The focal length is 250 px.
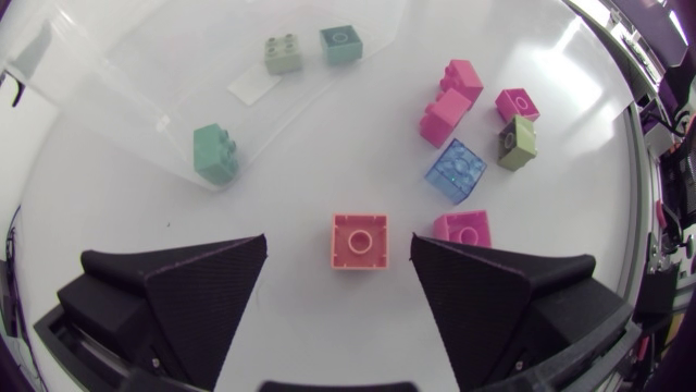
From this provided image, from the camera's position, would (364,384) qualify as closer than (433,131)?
Yes

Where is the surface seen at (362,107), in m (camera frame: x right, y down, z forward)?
(0.020, -0.056, 0.191)

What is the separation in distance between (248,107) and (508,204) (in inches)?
8.90

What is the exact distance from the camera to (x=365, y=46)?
0.219 meters

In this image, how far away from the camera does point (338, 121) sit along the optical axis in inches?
7.34

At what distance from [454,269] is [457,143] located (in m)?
0.109

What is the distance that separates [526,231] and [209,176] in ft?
0.779

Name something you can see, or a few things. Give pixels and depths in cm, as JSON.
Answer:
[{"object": "orange brick", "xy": [361, 240], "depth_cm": 13.5}, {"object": "red brick", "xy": [462, 228], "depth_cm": 13.6}]

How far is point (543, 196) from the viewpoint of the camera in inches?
6.14

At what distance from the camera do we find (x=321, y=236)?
0.509 feet

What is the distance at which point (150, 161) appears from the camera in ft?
0.598

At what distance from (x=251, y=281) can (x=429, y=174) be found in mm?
127

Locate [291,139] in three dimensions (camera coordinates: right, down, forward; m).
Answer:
(-0.034, -0.028, 0.182)

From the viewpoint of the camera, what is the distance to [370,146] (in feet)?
0.583

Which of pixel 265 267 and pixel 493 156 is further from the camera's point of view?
pixel 493 156

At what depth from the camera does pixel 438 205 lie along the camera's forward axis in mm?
159

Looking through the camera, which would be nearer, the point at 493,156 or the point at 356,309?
the point at 356,309

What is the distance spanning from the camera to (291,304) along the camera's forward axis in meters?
0.139
